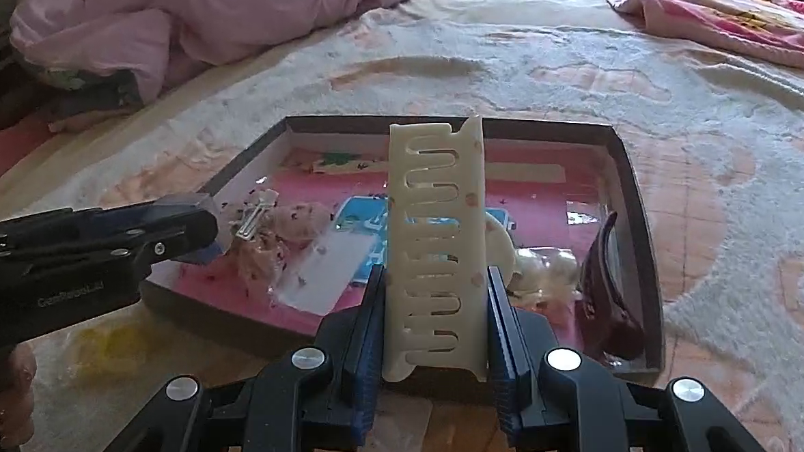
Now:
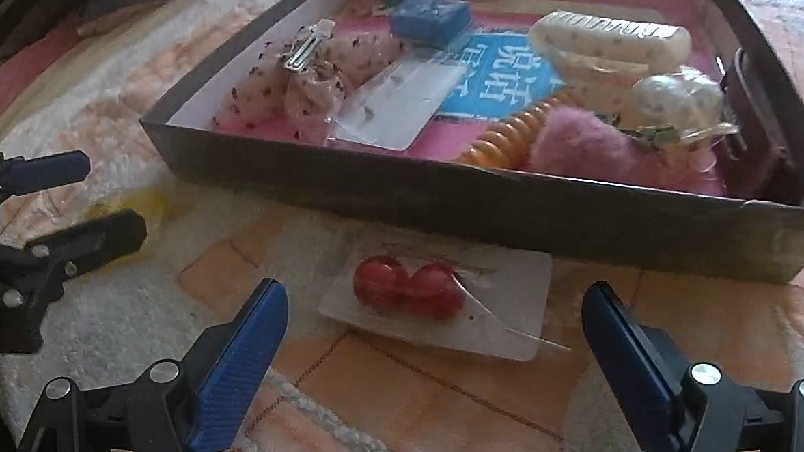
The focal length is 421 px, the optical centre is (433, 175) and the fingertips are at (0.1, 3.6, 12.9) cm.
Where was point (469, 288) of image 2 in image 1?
[372, 423]
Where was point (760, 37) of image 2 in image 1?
[636, 196]
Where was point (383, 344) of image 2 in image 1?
out of view
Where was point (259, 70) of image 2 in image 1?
[216, 229]
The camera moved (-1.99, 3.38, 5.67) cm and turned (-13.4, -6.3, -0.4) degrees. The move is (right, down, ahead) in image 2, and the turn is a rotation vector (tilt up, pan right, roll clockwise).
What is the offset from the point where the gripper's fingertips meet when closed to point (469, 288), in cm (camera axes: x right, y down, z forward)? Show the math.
In image 1: (372, 423)
Lens distortion: too large to triangulate
Depth: about 12.3 cm
Right of the camera = (x - centre x) * depth / focal length = (469 - 433) * 12.3 / 421 = 1.1 cm
Down from the camera = (y - centre y) * depth / focal length = (288 - 175) * 12.3 / 421 = 3.3 cm
Offset = (right, down, depth) - fingertips = (1.1, 3.3, 12.3) - (0.1, 3.6, 12.9) = (1.0, -0.3, -0.6) cm
Is that point where the fingertips would close? yes
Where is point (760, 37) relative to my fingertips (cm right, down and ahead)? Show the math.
In image 1: (636, 196)
Lens distortion: too large to triangulate
Depth: about 15.8 cm
Right of the camera: about 16.8 cm
Down from the camera: about -7.1 cm
Offset = (right, down, depth) - fingertips = (16.8, -7.1, 15.8) - (0.1, 3.6, 12.9) = (16.7, -10.7, 2.9) cm
Is that point where the fingertips would close? no
